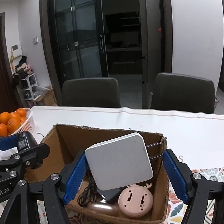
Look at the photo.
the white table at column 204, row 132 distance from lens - 0.366m
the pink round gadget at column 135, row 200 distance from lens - 0.195m
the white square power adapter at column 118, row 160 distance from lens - 0.101m
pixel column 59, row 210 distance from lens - 0.046m
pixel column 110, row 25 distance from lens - 2.681m
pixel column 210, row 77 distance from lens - 1.009m
